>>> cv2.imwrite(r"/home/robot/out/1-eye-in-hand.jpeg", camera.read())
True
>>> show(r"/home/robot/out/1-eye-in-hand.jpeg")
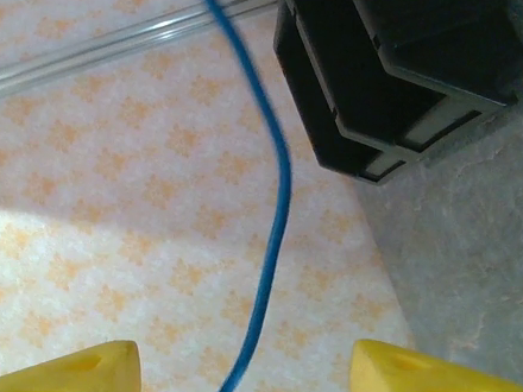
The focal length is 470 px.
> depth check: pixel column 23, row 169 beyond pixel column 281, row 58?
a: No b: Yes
b
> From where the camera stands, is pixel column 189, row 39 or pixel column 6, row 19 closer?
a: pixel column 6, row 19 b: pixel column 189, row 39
a
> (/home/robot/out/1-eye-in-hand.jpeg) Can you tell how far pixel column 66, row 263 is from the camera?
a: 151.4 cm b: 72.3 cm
b
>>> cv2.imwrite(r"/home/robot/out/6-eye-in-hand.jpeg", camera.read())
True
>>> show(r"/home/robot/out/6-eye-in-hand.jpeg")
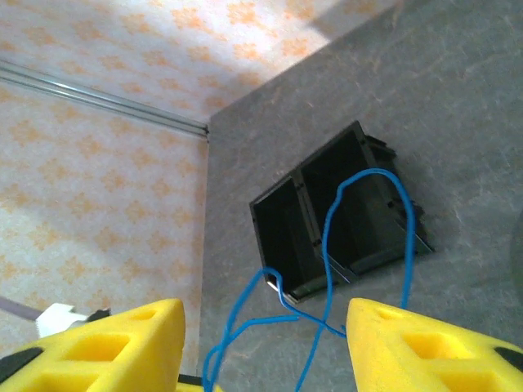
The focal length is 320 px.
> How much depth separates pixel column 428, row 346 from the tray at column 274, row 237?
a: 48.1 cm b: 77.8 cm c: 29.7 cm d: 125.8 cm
a
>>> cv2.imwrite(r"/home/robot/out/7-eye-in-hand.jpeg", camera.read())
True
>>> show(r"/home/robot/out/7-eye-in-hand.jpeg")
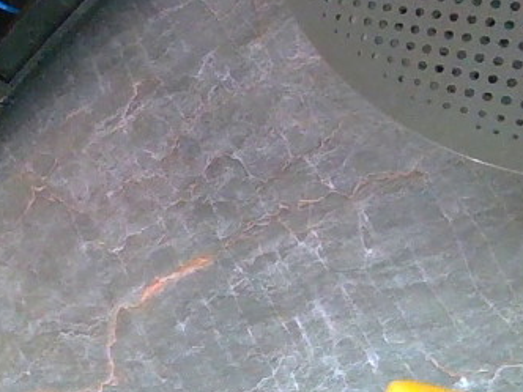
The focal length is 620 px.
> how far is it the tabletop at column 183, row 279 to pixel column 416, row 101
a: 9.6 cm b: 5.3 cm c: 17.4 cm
c
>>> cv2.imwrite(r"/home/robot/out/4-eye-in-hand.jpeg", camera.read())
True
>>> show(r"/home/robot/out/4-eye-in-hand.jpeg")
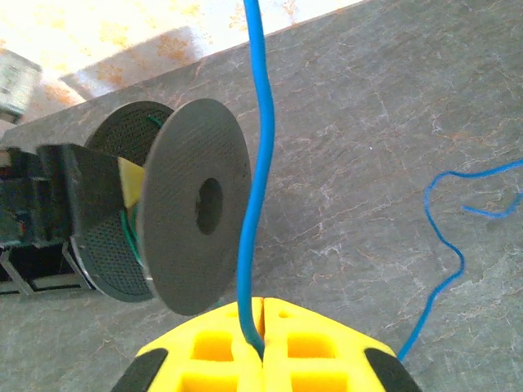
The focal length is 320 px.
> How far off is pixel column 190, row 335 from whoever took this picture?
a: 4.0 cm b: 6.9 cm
b
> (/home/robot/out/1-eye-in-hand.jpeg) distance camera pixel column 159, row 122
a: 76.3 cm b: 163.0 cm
a
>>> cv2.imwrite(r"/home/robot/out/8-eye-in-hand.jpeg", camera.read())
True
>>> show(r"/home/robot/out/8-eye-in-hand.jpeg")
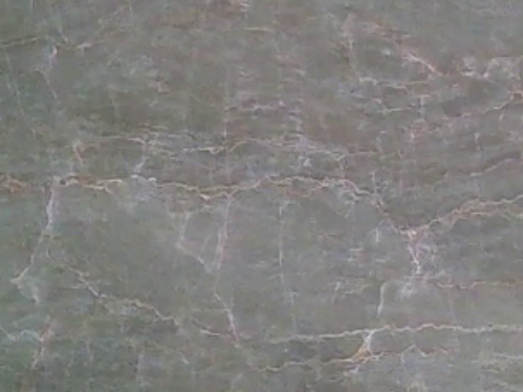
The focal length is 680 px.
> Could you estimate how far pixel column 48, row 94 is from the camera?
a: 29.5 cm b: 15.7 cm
a
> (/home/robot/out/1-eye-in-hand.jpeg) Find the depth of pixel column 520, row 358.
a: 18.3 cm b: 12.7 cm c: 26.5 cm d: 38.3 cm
d
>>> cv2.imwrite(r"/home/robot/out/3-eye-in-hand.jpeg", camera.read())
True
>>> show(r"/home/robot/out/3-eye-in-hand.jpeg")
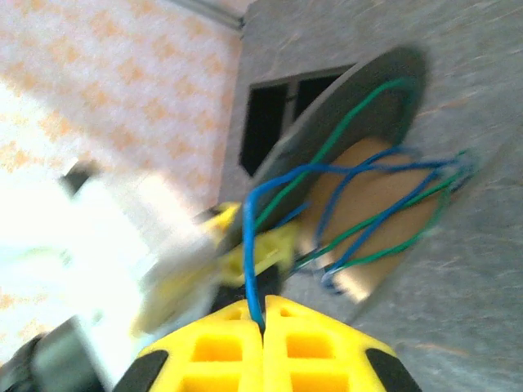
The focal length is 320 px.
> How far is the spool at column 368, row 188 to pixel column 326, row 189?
2.2 cm
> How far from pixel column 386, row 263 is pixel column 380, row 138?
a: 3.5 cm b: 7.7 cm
b
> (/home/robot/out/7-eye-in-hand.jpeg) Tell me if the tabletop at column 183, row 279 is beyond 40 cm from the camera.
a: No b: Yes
a
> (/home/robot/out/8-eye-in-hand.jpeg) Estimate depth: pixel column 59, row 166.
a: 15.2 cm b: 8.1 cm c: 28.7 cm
c
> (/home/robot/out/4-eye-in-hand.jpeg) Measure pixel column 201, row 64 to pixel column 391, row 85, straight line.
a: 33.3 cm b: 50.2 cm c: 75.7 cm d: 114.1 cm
a
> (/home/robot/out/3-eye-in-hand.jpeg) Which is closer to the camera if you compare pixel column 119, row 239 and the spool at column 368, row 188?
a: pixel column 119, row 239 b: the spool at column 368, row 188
a
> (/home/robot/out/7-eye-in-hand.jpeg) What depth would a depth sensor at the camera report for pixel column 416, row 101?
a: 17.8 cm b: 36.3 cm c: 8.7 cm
a
